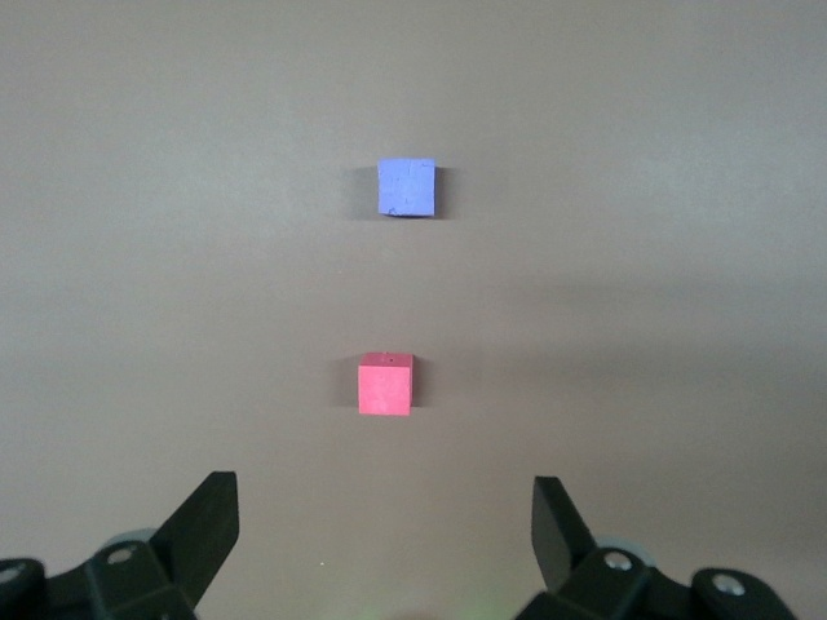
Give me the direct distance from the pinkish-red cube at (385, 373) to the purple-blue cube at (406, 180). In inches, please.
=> about 8.5 in
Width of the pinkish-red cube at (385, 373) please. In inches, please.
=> about 2.4 in
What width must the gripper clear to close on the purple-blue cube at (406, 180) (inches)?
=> about 2.3 in
